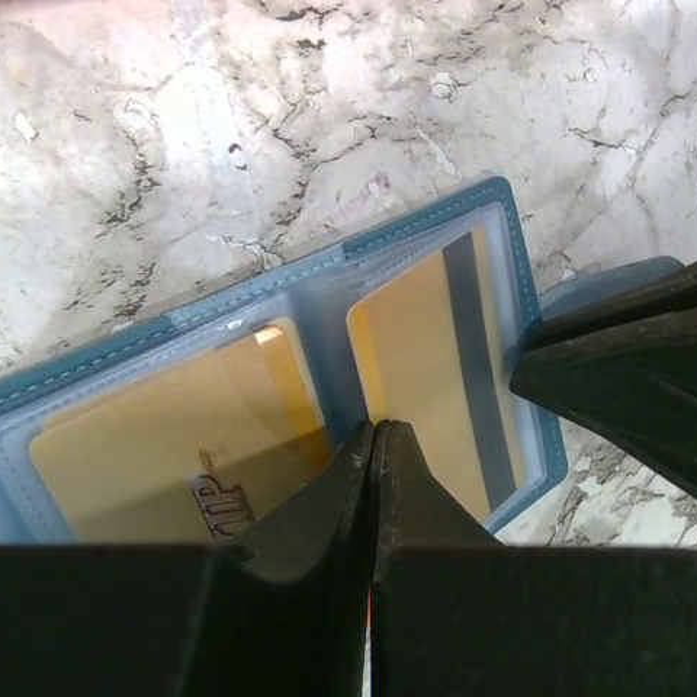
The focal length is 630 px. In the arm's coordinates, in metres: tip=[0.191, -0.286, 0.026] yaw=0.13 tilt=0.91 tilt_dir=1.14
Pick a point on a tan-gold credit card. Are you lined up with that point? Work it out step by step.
Tan-gold credit card: at (170, 458)
Spot straight below the gripper: (343, 420)
Offset right in the image: about -0.046 m
Offset up in the image: about 0.001 m
Image right, in the arm's axes = (cos(yaw), sin(yaw)) = (cos(0.13), sin(0.13)) = (0.992, 0.130)
Image up, in the arm's axes = (-sin(yaw), cos(yaw)) = (-0.130, 0.992)
Move = offset right * image right + offset up * image up = -0.046 * (0.992, 0.130) + 0.001 * (-0.130, 0.992) = (-0.046, -0.005) m
Goal = tip + move = (0.191, -0.286) + (-0.046, -0.005) = (0.145, -0.291) m
Length of the move = sqrt((-0.046)^2 + (-0.005)^2) = 0.046 m
Lined up (within 0.02 m)? 0.046 >= 0.02, so no
